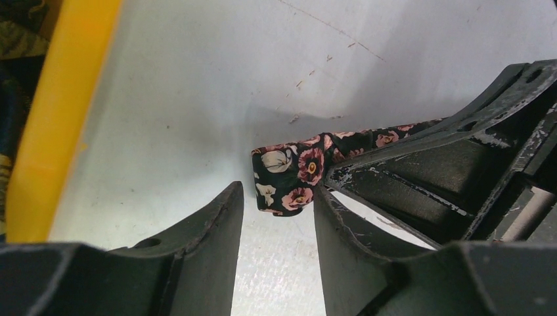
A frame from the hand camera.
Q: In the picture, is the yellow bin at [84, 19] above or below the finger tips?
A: In the picture, the yellow bin at [84, 19] is above the finger tips.
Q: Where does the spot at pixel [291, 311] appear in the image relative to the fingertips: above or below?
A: In the image, the spot at pixel [291, 311] is below the fingertips.
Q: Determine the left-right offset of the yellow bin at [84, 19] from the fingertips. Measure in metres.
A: Probably 0.050 m to the left.
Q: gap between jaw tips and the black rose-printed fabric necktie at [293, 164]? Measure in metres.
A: Looks like 0.018 m.
